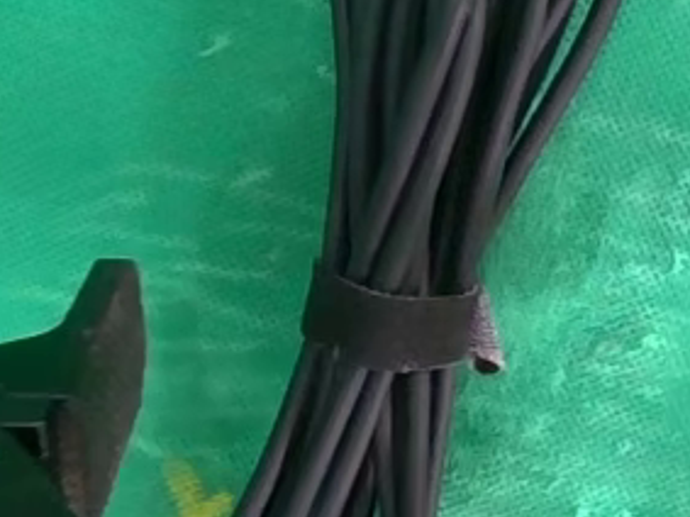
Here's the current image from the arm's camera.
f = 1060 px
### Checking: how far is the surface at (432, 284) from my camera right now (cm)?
17.1

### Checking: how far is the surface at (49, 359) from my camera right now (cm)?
13.3

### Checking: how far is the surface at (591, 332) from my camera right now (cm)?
19.2

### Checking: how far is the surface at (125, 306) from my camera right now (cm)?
15.2

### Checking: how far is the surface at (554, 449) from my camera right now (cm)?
19.7

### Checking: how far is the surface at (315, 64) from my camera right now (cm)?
18.3

